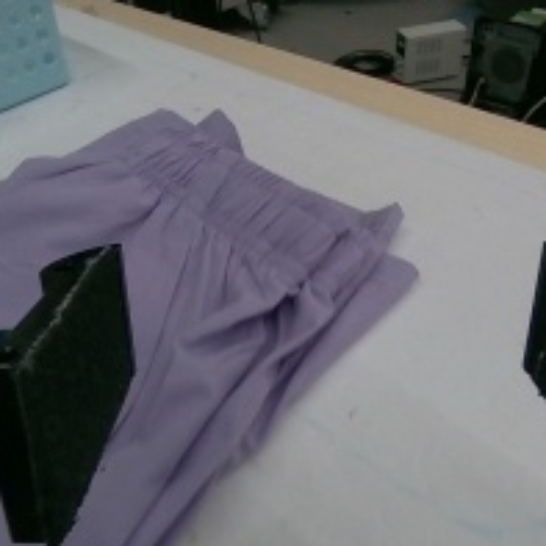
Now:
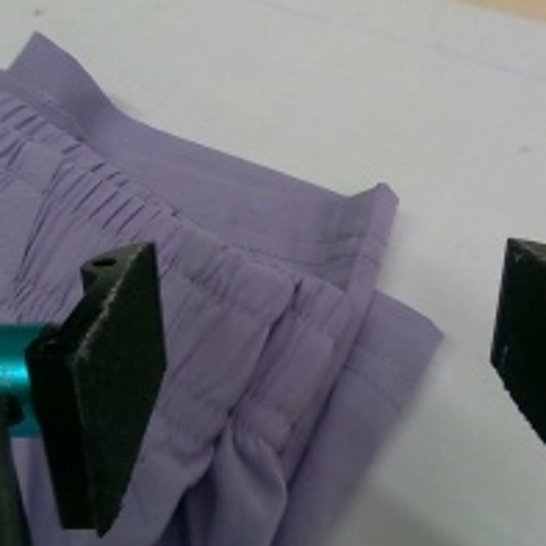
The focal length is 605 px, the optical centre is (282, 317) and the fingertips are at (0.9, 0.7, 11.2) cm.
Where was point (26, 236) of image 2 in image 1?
[217, 186]
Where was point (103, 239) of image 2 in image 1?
[258, 192]
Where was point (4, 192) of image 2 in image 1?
[208, 167]
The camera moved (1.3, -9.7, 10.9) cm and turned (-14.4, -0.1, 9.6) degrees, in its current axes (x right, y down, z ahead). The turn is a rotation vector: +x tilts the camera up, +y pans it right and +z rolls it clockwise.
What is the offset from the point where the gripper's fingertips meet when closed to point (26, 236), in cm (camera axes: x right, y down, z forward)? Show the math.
Match in image 1: (217, 186)
Lens distortion: small
Without the rotation = (217, 186) rotated by (14.4, 0.1, -9.6) degrees = (176, 29)
Parallax in y = 29 − 236 = -207 px
Pixels from centre = 29 − 317 = -288 px
Depth = (focal length × move down − pixels from centre × move ahead) ÷ parallax = (605 × (-9.7) − (-288) × 10.9) ÷ (-207) = (-5868.5 − (-3139.2)) ÷ (-207) = -2729.3 ÷ (-207) = 13.2 cm
Right of the camera = (x − centre x) × depth ÷ focal length = (26 − 282) × 13.2 ÷ 605 = -5.6 cm
Down from the camera = (y − centre y) × depth ÷ focal length = (236 − 317) × 13.2 ÷ 605 = -1.8 cm
Offset = (right, down, depth) − fingertips = (-5.6, -1.8, 13.2) − (0.9, 0.7, 11.2) = (-6.5, -2.5, 2.0) cm
Between the fingers? no
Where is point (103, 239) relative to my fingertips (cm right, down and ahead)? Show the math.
Match in image 1: (258, 192)
Lens distortion: small
Without the rotation = (258, 192) rotated by (14.4, 0.1, -9.6) degrees = (221, 28)
Parallax in y = 28 − 239 = -211 px
Pixels from centre = 28 − 317 = -289 px
Depth = (focal length × move down − pixels from centre × move ahead) ÷ parallax = (605 × (-9.7) − (-289) × 10.9) ÷ (-211) = (-5868.5 − (-3150.1)) ÷ (-211) = -2718.4 ÷ (-211) = 12.9 cm
Right of the camera = (x − centre x) × depth ÷ focal length = (103 − 282) × 12.9 ÷ 605 = -3.8 cm
Down from the camera = (y − centre y) × depth ÷ focal length = (239 − 317) × 12.9 ÷ 605 = -1.7 cm
Offset = (right, down, depth) − fingertips = (-3.8, -1.7, 12.9) − (0.9, 0.7, 11.2) = (-4.7, -2.4, 1.7) cm
Between the fingers? no
